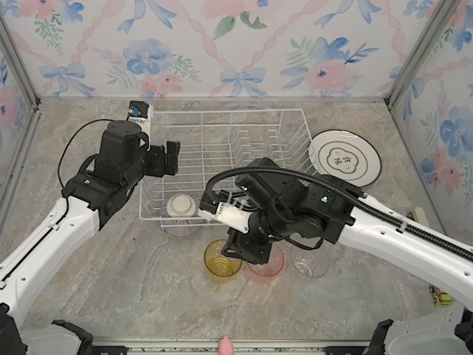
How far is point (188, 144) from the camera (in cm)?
111.8
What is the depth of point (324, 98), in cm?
126.8
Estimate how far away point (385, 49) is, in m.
1.120
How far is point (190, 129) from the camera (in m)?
1.158
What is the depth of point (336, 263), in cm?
89.4
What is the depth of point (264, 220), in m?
0.599
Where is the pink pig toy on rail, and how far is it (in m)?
(226, 349), 0.767 m
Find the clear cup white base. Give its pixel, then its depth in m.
(177, 232), 0.897 m
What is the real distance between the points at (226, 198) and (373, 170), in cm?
59.4
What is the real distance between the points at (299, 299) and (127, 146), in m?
0.544
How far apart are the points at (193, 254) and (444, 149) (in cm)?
73.7
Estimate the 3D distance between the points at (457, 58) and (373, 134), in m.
0.293
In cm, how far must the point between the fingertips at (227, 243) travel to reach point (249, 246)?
10.7
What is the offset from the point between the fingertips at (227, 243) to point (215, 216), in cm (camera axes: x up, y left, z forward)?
7.0, 2.9, -8.6
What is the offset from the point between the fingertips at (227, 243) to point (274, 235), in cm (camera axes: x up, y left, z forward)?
4.9, -6.2, -12.8
